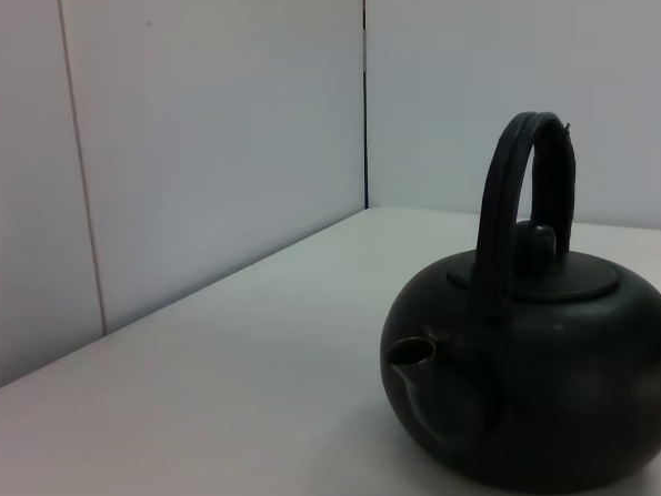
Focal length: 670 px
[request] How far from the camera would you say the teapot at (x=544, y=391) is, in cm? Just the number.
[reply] 26.5
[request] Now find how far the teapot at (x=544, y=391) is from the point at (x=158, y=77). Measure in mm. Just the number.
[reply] 371
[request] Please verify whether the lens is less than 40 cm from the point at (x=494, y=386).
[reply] Yes.
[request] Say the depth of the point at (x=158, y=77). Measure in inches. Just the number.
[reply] 20.0
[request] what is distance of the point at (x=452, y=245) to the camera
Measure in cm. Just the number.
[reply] 65.6
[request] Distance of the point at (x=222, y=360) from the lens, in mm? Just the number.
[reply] 439
